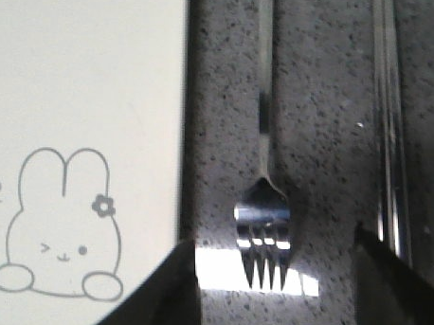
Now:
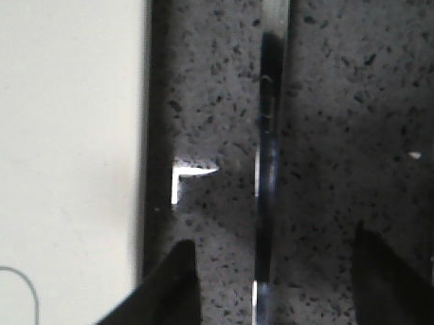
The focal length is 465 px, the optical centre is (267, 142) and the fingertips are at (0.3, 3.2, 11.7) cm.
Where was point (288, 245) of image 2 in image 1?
[281, 119]
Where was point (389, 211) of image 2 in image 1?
[346, 90]
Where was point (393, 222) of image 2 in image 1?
[349, 97]
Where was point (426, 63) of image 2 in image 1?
out of view
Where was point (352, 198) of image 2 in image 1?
[322, 83]
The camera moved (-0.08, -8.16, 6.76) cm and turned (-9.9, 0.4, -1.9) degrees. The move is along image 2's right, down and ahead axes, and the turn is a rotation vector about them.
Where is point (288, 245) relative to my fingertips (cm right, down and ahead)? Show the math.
In image 1: (281, 119)
Lens distortion: small
Corrected for the turn = (281, 119) rotated by (9.9, -0.4, 1.9) degrees = (280, 37)
Shift in y = 37 - 245 = -208 px
Pixels from centre = 37 - 142 = -105 px
Depth = (focal length × move down - pixels from centre × move ahead) / shift = (465 × (-8.16) - (-105) × 6.76) / (-208) = (-3794.4 - (-709.8)) / (-208) = -3084.6 / (-208) = 14.8 cm
Right of the camera = (x - centre x) × depth / focal length = (288 - 267) × 14.8 / 465 = 0.7 cm
Down from the camera = (y - centre y) × depth / focal length = (245 - 142) × 14.8 / 465 = 3.3 cm
Offset = (right, down, depth) - fingertips = (0.7, 3.3, 14.8) - (0.3, 3.2, 11.7) = (0.4, 0.1, 3.1) cm
If I closed now, would that point be between the fingertips? no
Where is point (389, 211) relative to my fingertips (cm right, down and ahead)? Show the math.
In image 1: (346, 90)
Lens distortion: small
Corrected for the turn = (346, 90) rotated by (9.9, -0.4, 1.9) degrees = (348, 9)
Shift in y = 9 - 211 = -202 px
Pixels from centre = 9 - 142 = -133 px
Depth = (focal length × move down - pixels from centre × move ahead) / shift = (465 × (-8.16) - (-133) × 6.76) / (-202) = (-3794.4 - (-899.08)) / (-202) = -2895.32 / (-202) = 14.3 cm
Right of the camera = (x - centre x) × depth / focal length = (389 - 267) × 14.3 / 465 = 3.8 cm
Down from the camera = (y - centre y) × depth / focal length = (211 - 142) × 14.3 / 465 = 2.1 cm
Offset = (right, down, depth) - fingertips = (3.8, 2.1, 14.3) - (0.3, 3.2, 11.7) = (3.5, -1.1, 2.6) cm
If I closed now, would that point be between the fingertips? no
